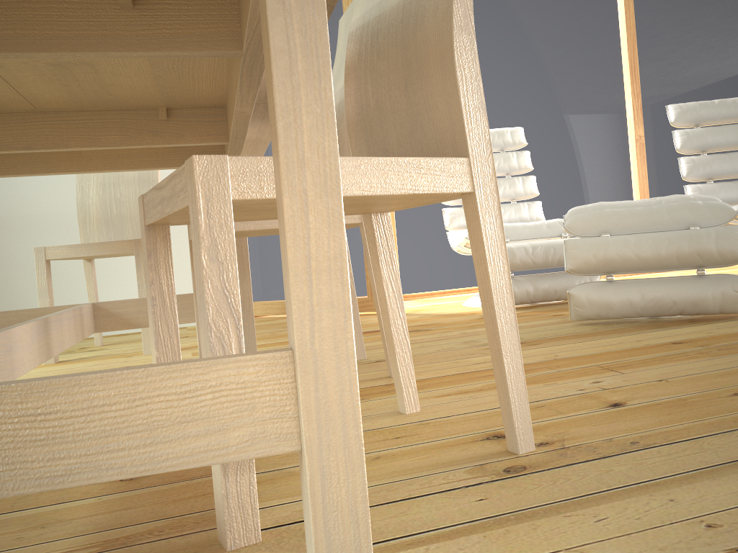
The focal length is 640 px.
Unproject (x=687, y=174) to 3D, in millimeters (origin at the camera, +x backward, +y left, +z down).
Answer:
(-3276, -1632, -425)

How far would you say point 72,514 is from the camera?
0.85 meters

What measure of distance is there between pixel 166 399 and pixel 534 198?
3895mm

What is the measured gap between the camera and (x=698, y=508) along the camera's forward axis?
0.71 metres

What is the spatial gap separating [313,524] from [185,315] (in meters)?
1.52

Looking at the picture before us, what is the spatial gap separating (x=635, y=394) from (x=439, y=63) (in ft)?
2.43

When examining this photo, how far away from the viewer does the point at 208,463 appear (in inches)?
22.0

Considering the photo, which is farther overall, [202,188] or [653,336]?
[653,336]

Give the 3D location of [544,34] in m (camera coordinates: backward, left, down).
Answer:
(-4.24, -1.17, -1.48)

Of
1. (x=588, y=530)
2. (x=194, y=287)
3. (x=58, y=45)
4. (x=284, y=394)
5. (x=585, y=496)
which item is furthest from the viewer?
(x=194, y=287)

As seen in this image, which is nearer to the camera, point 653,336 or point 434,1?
point 434,1

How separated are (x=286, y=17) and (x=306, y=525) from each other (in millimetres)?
462

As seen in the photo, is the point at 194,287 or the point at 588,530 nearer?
the point at 588,530

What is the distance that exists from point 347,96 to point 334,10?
87.9 inches

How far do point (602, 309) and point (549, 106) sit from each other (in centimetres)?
243

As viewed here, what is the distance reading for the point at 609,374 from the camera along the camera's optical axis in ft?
4.63

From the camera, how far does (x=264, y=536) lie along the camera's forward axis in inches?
28.9

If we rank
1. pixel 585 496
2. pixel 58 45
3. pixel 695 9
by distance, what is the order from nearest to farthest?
pixel 585 496 < pixel 58 45 < pixel 695 9

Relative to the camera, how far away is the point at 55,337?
1456mm

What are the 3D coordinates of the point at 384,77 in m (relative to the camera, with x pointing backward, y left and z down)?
(-1.07, -0.03, -0.30)

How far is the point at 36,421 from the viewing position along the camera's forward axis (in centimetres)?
52

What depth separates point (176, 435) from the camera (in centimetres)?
55

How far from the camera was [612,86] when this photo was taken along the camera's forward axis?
14.4ft
